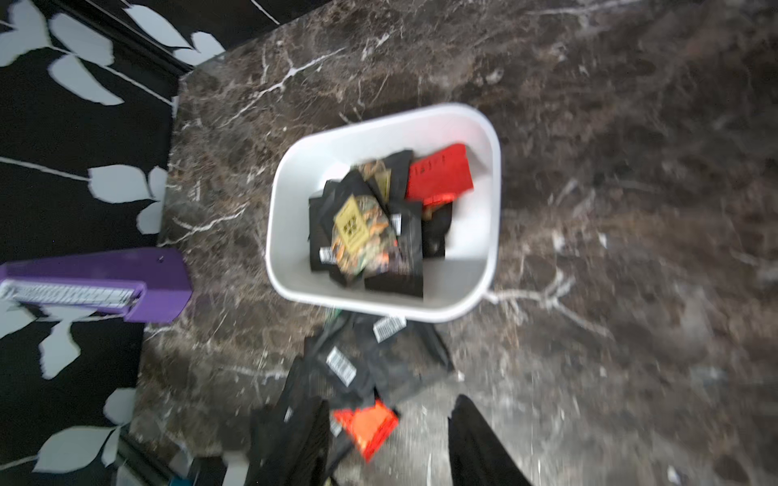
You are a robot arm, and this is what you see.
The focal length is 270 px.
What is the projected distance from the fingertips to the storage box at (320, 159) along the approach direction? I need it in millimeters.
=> 268mm
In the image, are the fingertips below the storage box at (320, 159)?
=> yes
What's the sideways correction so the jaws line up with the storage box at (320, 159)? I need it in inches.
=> 3.1in left
